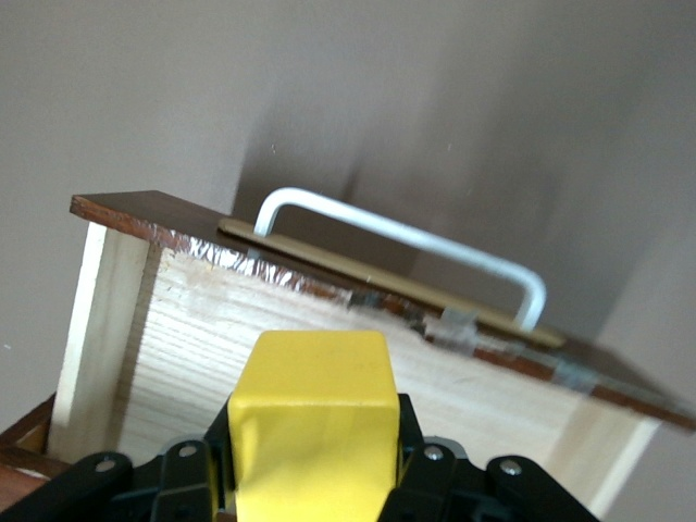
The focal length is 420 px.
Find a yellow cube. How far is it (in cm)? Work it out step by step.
Pixel: (312, 408)
Edges: (230, 426), (398, 426)
Apparent span = 398 - 230 = 168 px
Physical span: about 5.0 cm
Distance from the camera = focal length * physical span / apparent span = 420 * 5.0 / 168 = 12.5 cm
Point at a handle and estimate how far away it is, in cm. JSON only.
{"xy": [385, 227], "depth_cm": 23.1}
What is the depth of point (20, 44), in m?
0.362
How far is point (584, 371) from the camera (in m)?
0.209
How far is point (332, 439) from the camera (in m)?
0.123
